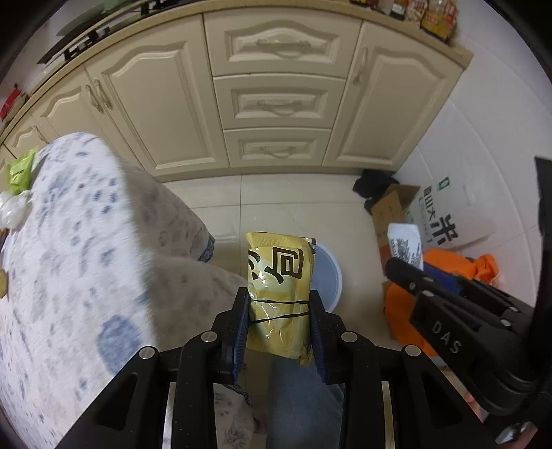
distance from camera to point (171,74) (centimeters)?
Approximately 42.4 centimeters.
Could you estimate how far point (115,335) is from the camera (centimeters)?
About 9.0 centimeters.
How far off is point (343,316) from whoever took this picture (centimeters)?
Roughly 77.5 centimeters.
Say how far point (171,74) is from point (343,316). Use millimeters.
About 1021 millimeters.
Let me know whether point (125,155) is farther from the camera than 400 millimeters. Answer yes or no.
yes
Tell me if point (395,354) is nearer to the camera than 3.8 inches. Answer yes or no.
yes
